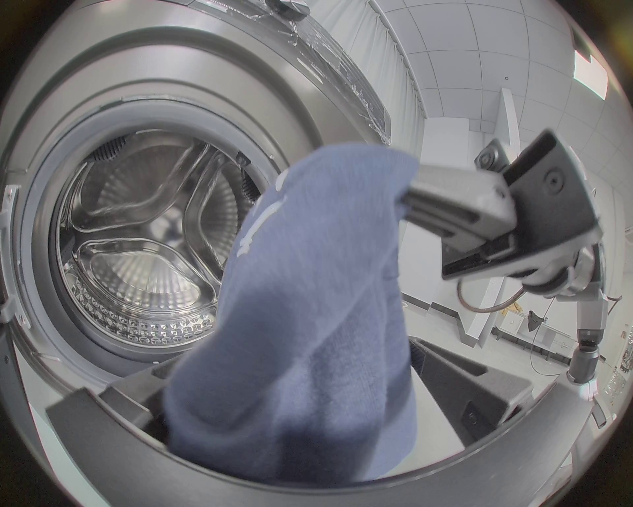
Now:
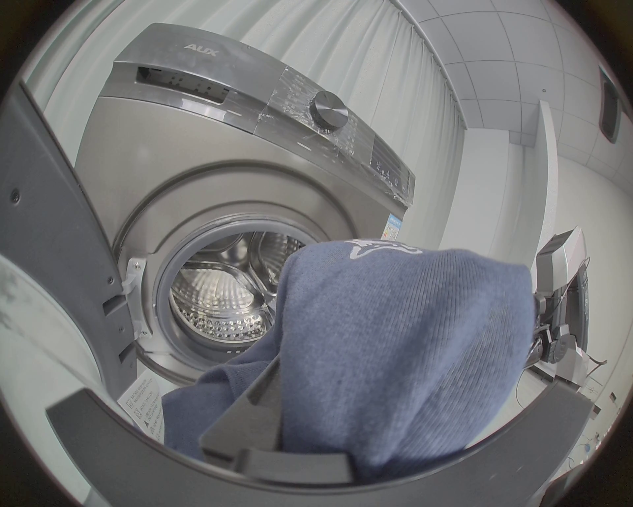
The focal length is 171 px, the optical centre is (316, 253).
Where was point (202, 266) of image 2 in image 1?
[128, 247]
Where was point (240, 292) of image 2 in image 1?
[181, 284]
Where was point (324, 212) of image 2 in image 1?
[276, 112]
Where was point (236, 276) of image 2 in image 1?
[174, 261]
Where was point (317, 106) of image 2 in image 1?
out of view
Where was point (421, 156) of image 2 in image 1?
hidden
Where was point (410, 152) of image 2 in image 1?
hidden
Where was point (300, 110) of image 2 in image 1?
out of view
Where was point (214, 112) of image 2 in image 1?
out of view
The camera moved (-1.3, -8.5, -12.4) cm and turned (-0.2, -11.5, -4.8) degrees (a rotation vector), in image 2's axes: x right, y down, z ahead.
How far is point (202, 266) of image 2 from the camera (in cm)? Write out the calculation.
Same point in image 1: (128, 247)
Lens distortion: too large to triangulate
Estimated depth ≈ 46.2 cm
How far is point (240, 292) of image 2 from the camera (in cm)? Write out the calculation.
Same point in image 1: (181, 284)
Lens distortion: too large to triangulate
Estimated depth ≈ 55.5 cm
